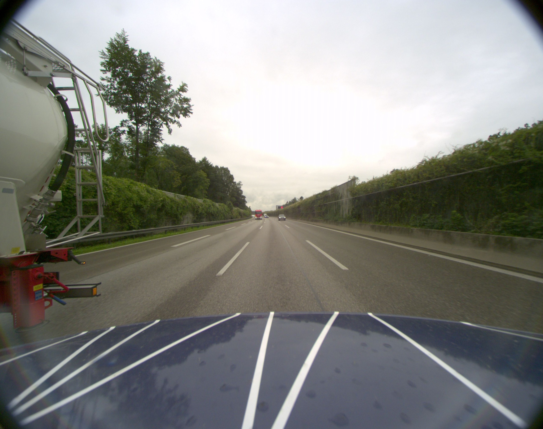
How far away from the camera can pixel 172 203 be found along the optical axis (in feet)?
66.3

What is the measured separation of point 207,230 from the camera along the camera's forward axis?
2260cm

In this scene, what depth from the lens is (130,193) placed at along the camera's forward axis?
1446 cm

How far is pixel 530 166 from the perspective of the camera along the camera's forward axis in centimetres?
525

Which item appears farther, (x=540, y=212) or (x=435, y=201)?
(x=435, y=201)

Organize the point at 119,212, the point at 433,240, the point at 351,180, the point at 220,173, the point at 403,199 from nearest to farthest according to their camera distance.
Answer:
the point at 433,240
the point at 403,199
the point at 119,212
the point at 351,180
the point at 220,173

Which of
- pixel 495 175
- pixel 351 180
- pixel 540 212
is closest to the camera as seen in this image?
pixel 540 212

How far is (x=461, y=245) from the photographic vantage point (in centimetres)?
634

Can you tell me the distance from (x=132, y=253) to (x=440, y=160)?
14.7 metres

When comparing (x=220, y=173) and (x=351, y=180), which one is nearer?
(x=351, y=180)

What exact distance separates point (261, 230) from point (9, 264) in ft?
59.3

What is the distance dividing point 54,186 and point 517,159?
10.1 m

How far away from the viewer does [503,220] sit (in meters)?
5.58

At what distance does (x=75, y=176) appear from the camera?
2.60 metres

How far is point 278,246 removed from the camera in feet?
32.9

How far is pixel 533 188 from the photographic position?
17.5 ft

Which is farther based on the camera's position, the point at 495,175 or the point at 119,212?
the point at 119,212

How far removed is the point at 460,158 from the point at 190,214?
1082 inches

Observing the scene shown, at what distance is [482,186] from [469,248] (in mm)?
2191

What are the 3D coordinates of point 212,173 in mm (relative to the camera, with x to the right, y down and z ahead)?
(-23853, -17139, 76306)

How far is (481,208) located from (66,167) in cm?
1086

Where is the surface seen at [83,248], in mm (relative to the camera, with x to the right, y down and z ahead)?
(-2799, 467, 2822)

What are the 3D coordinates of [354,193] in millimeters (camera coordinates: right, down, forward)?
(6989, -1983, 16273)
